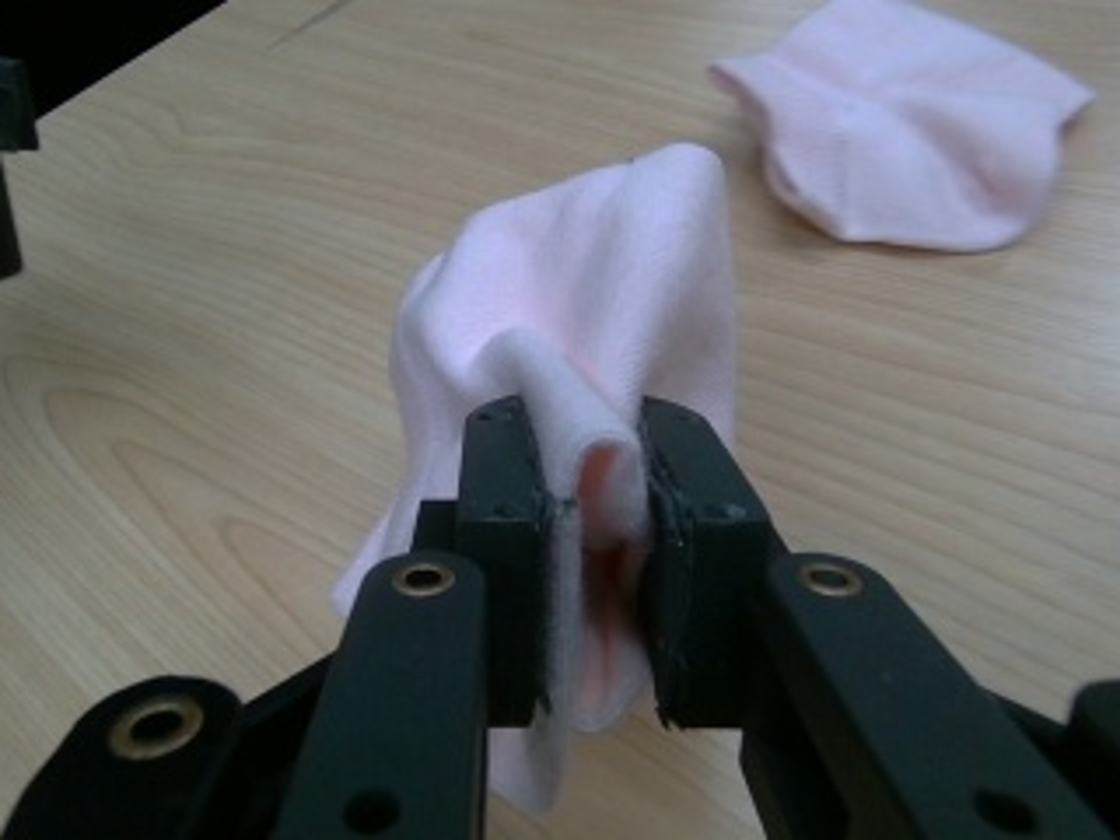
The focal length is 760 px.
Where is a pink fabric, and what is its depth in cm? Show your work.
Position in the image: (911, 113)
Endpoints: (730, 60), (1047, 191)
Apparent size = √((1047 - 730)² + (191 - 60)²) = 343 px
True size ≈ 9.3 cm
Depth = focal length × true size / apparent size = 760 × 9.3 / 343 = 20.6 cm
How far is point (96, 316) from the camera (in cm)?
25.0
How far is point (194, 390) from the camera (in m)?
0.220
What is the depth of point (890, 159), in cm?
20.5
